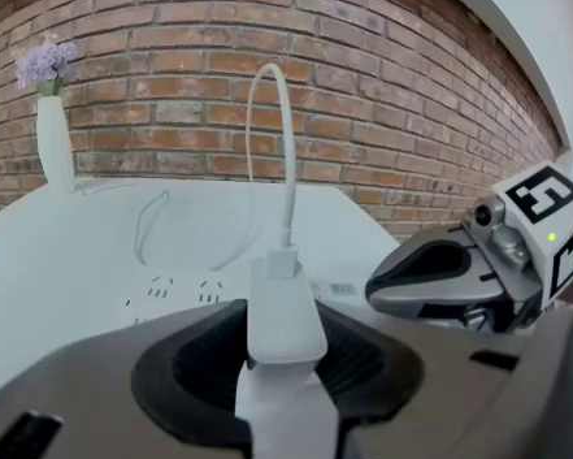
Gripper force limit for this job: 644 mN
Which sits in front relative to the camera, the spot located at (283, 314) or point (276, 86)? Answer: The spot located at (283, 314)
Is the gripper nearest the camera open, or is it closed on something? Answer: Closed on a white object
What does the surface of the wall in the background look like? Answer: It has rows of reddish-brown bricks separated by pale mortar lines.
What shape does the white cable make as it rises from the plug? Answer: It rises and bends over at the top in a narrow arch, like an upside-down U.
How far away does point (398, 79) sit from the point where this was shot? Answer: About 40.7 centimetres
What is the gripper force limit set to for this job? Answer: 644 mN
